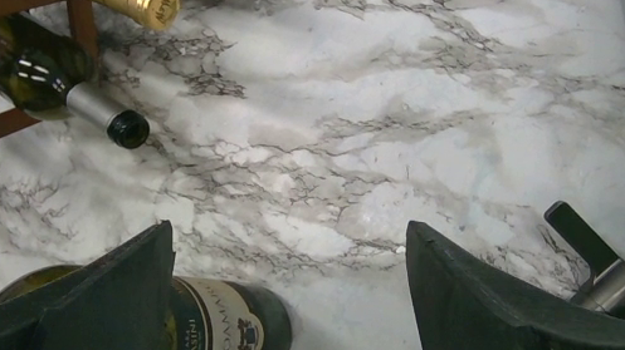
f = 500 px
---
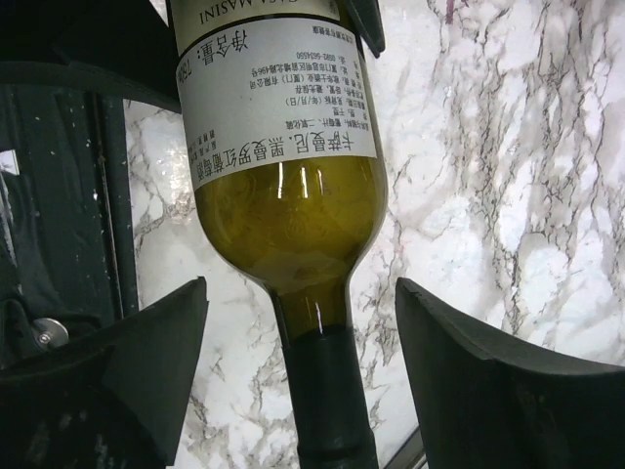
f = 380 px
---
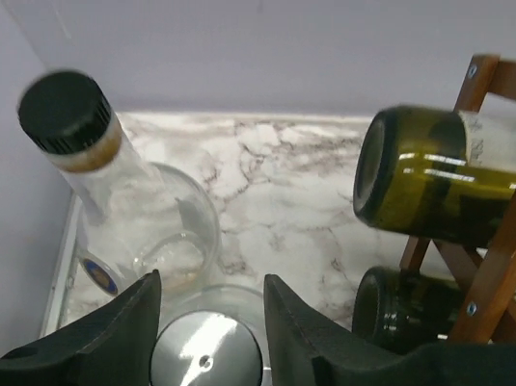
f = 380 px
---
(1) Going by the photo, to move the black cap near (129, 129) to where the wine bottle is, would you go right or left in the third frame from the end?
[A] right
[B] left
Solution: [B] left
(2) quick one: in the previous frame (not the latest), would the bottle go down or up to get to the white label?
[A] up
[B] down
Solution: [A] up
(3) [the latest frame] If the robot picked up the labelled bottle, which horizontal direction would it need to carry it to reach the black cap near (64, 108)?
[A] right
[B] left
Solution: [B] left
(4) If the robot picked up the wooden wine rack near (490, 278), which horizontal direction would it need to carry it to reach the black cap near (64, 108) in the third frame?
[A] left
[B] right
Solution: [A] left
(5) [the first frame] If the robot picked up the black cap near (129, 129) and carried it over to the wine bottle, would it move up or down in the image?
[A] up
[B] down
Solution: [A] up
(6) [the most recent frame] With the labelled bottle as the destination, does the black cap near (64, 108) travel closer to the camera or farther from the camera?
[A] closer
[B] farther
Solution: [B] farther
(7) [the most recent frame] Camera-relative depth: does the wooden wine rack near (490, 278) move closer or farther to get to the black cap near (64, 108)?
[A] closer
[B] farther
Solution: [A] closer
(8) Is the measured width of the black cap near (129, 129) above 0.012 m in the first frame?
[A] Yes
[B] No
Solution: [A] Yes
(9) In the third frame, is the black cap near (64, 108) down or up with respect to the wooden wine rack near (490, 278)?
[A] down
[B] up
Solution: [B] up
